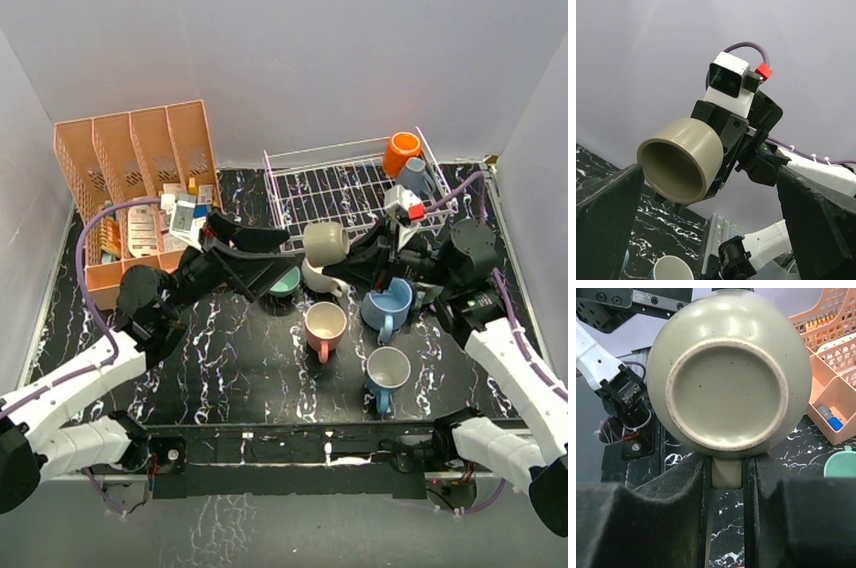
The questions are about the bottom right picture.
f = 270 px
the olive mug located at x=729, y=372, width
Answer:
5.9 centimetres
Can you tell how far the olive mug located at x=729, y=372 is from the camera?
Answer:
8.5 centimetres
